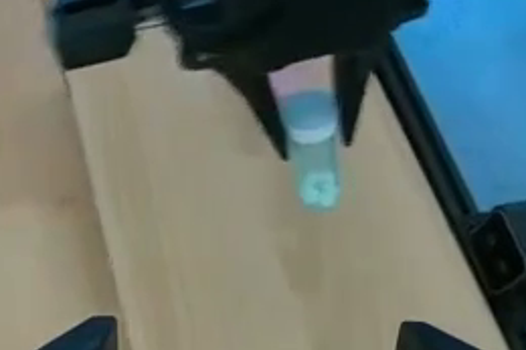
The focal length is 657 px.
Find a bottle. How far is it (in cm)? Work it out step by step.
Pixel: (316, 162)
Endpoints: (287, 154), (339, 145)
Span in the image = √((339 − 287)² + (154 − 145)²) = 53 px
True span ≈ 2.4 cm
Distance from the camera = focal length × true span ÷ span in the image = 657 × 2.4 ÷ 53 = 29.8 cm
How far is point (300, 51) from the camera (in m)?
0.192
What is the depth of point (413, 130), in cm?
45.6
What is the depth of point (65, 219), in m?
0.435
